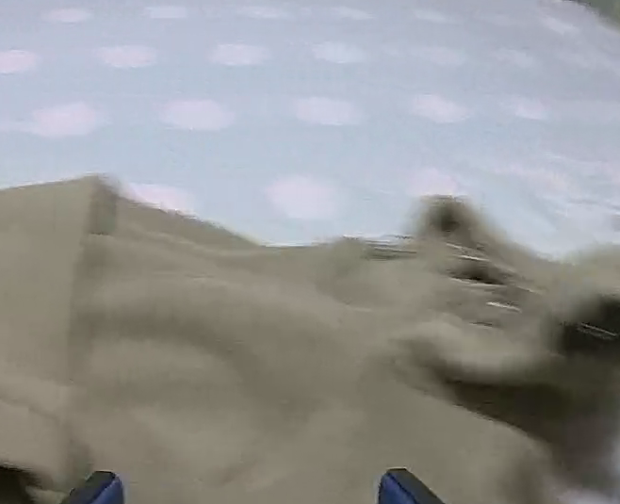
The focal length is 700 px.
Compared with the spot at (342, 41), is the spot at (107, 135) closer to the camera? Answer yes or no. Yes
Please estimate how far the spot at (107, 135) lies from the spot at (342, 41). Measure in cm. About 38.4 centimeters
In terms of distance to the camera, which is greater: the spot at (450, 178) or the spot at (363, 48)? The spot at (363, 48)
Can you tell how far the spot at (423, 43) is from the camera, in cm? About 96.9 centimeters
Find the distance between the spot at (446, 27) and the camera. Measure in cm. About 103.8 centimeters
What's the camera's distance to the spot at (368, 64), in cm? About 89.2 centimeters
